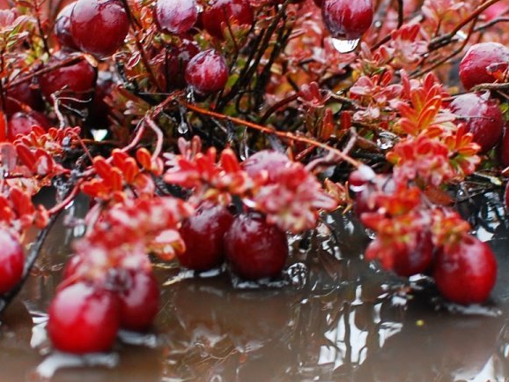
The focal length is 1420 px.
How far away from the viewer does the cranberry at x=83, y=318 sit? Roughly is fine. 303 millimetres
What's the distance to the surface at x=90, y=26 from the camera position? Roughly is fine. 345 millimetres
Estimate the true distance between the cranberry at x=83, y=318 and the surface at x=100, y=26. Roughly is fine. 79 millimetres
How far back from the lens is the surface at x=213, y=221? Roughly is fine. 341 millimetres
